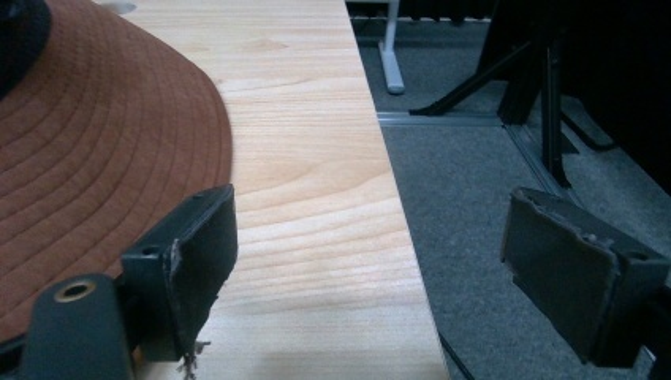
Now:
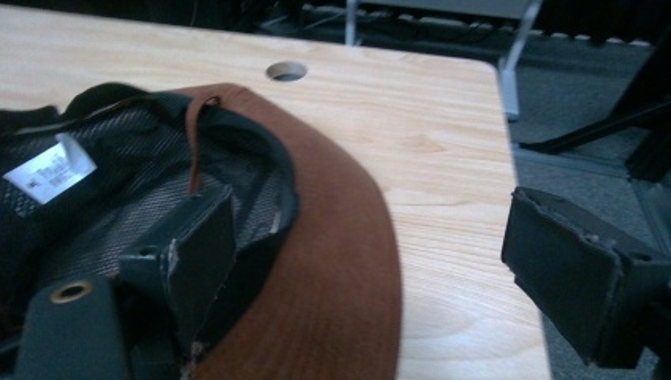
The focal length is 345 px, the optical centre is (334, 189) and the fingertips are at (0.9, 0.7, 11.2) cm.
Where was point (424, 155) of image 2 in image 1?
[265, 53]
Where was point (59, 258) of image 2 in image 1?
out of view
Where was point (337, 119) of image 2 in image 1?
[170, 37]
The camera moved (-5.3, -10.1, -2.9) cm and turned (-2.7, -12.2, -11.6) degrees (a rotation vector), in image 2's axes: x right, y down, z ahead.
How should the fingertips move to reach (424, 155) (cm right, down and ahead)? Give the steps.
Same point in image 1: (265, 53)
Lens distortion: small
Without the rotation = (265, 53) rotated by (2.7, 12.2, 11.6) degrees = (369, 32)
Shift in y = 32 - 155 = -123 px
Pixels from centre = 32 - 189 = -157 px
Depth = (focal length * move down - pixels from centre * move ahead) / shift = (345 * (-10.1) - (-157) * (-2.9)) / (-123) = (-3484.5 - 455.3) / (-123) = -3939.8 / (-123) = 32.0 cm
Right of the camera = (x - centre x) * depth / focal length = (424 - 334) * 32.0 / 345 = 8.3 cm
Down from the camera = (y - centre y) * depth / focal length = (155 - 189) * 32.0 / 345 = -3.2 cm
Offset = (right, down, depth) - fingertips = (8.3, -3.2, 32.0) - (0.9, 0.7, 11.2) = (7.4, -3.9, 20.8) cm
Between the fingers? no
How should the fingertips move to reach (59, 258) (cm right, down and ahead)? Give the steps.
Same point in image 1: out of view, so can't triangulate
Estimated depth ~ 23.0 cm
Right of the camera ~ -18.6 cm
Down from the camera ~ 4.7 cm
Offset = (right, down, depth) - fingertips = (-18.6, 4.7, 23.0) - (0.9, 0.7, 11.2) = (-19.5, 4.0, 11.8) cm
Between the fingers? no
